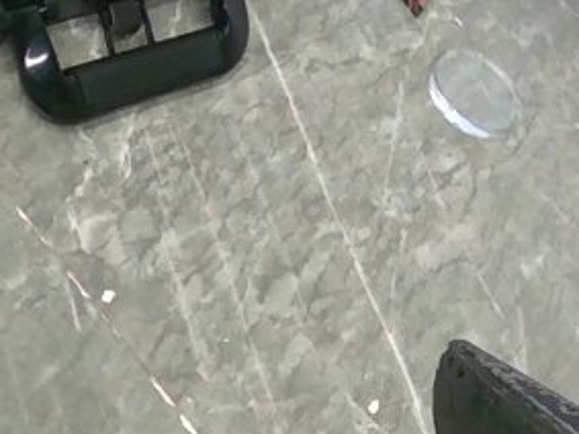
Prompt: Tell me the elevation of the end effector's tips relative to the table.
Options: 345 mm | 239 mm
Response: 239 mm

